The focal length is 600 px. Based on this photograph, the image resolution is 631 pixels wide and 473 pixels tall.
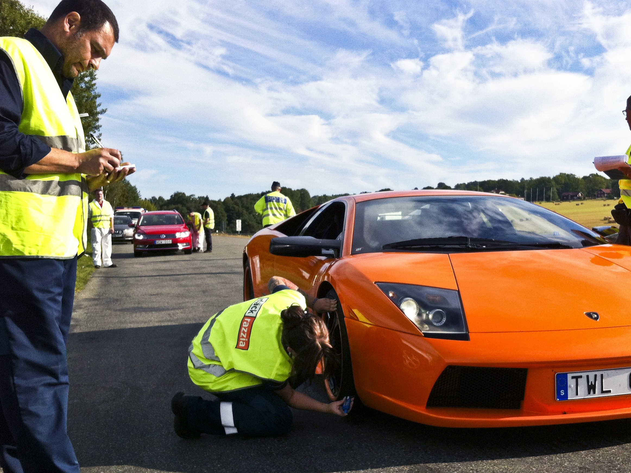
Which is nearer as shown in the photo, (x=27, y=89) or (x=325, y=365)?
(x=27, y=89)

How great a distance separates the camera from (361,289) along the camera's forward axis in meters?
3.00

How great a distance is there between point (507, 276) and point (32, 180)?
6.99 feet

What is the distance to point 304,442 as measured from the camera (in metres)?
2.86

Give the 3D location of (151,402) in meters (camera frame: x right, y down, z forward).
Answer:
(-0.98, 0.99, 3.55)

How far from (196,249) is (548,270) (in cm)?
1757

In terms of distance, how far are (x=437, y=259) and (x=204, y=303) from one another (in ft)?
15.5

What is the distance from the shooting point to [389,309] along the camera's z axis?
109 inches

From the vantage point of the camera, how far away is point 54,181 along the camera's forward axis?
6.94ft

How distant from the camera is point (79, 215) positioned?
2260 millimetres

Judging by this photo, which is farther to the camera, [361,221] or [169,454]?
[361,221]

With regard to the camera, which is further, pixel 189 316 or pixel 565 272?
pixel 189 316

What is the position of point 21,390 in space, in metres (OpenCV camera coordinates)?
(-1.00, 0.53, 2.03)

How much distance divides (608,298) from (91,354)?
12.8 feet

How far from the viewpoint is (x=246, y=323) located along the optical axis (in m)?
3.01

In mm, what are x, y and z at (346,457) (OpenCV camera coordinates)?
(138, 983, 2648)

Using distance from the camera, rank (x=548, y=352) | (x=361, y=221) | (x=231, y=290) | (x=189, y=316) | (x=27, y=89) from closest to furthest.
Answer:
1. (x=27, y=89)
2. (x=548, y=352)
3. (x=361, y=221)
4. (x=189, y=316)
5. (x=231, y=290)

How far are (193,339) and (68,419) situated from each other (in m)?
0.83

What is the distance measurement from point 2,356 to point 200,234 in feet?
57.3

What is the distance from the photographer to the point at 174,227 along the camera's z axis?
18.6 m

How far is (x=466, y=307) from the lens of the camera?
8.80 ft

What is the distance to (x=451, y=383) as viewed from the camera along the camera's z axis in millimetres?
2567

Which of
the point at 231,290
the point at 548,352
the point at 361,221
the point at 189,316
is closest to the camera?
the point at 548,352
